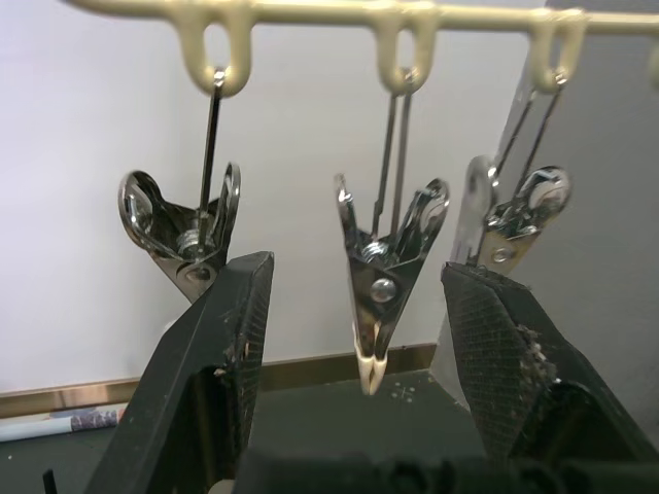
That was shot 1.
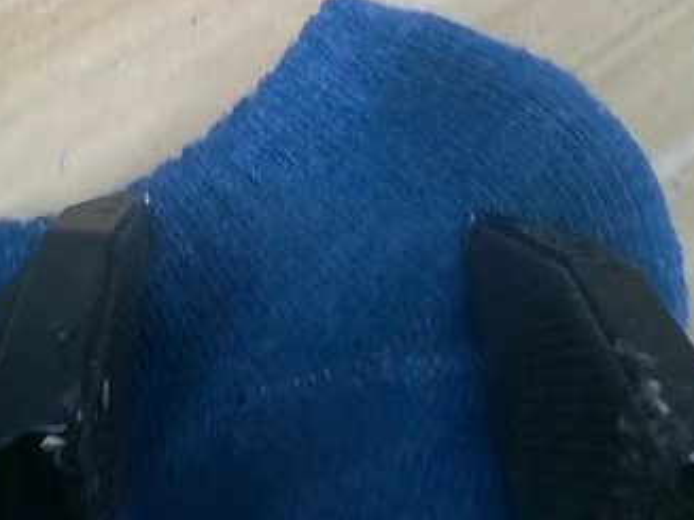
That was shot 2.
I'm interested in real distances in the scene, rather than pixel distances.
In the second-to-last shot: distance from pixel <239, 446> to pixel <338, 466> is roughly 32 mm
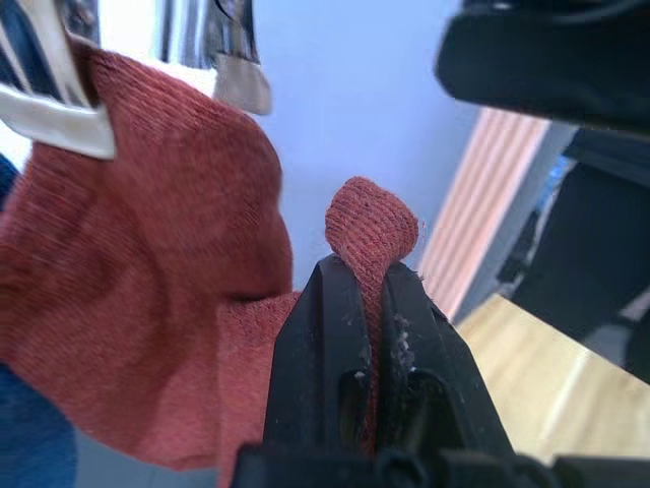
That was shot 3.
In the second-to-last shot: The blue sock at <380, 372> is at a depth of 103 mm.
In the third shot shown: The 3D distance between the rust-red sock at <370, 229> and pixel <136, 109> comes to 50 mm.
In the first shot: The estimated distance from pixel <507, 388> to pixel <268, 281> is 53 mm.
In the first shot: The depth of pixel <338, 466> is 45 mm.
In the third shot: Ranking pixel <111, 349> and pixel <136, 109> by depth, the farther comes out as pixel <111, 349>.
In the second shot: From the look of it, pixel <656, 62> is 142 mm from the camera.
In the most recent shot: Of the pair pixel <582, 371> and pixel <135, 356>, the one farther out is pixel <582, 371>.
